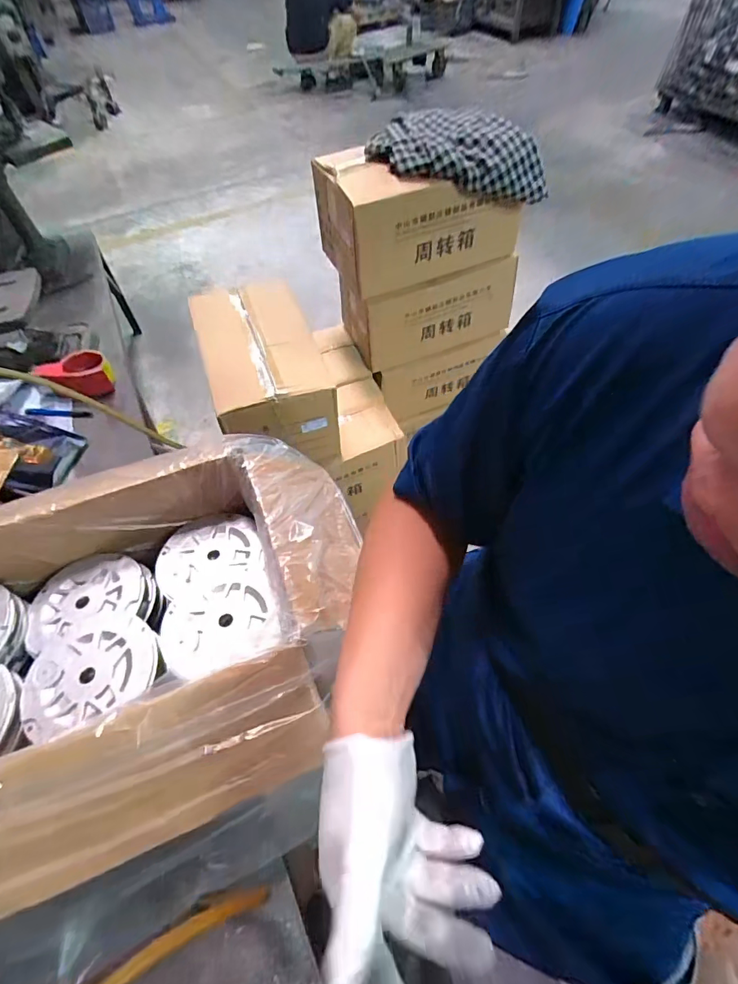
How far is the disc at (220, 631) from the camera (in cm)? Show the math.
Opposite edges: (159, 647), (278, 614)
Real size ≈ 13.7 cm
Size in pixels = √((278 − 159)² + (647 − 614)²) = 123 px
Focal length ≈ 450 px
Distance from the camera = focal length × real size / size in pixels = 450 × 13.7 / 123 = 50.1 cm
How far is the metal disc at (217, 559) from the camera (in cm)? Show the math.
Opposite edges: (154, 569), (262, 547)
Real size ≈ 13.9 cm
Size in pixels = √((262 − 154)² + (569 − 547)²) = 110 px
Distance from the camera = focal length × real size / size in pixels = 450 × 13.9 / 110 = 56.9 cm
